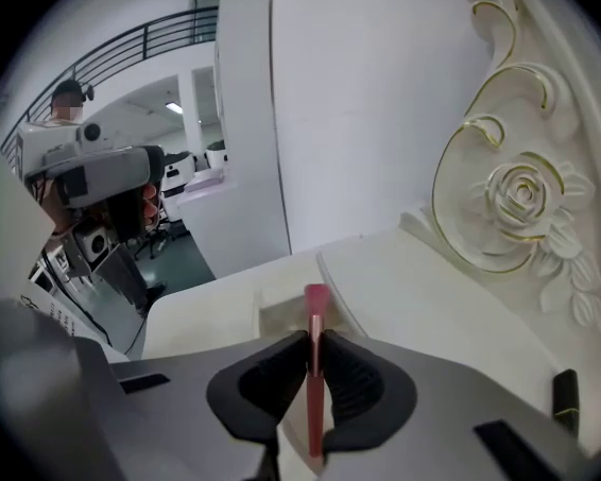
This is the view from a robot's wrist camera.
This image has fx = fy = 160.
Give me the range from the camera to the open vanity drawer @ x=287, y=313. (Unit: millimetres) 161 mm
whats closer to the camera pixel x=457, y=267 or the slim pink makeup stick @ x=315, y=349 the slim pink makeup stick @ x=315, y=349
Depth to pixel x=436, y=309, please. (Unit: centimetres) 9.9 cm
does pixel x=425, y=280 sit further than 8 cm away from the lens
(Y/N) Y
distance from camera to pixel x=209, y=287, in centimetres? 27.0 cm
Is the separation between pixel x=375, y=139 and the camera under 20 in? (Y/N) Y
